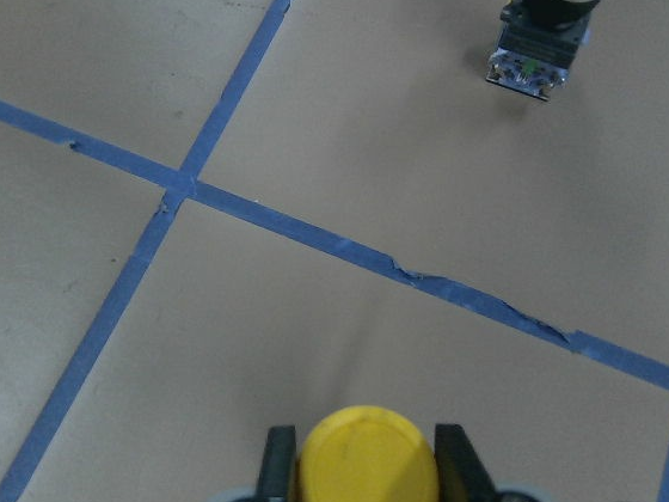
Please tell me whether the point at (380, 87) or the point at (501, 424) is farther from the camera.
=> the point at (380, 87)
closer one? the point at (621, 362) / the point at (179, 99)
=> the point at (621, 362)
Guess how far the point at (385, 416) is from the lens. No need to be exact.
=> 16 centimetres
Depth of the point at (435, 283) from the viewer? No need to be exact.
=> 24 centimetres
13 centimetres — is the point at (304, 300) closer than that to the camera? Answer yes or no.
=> no
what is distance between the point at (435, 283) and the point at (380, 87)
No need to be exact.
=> 10 centimetres
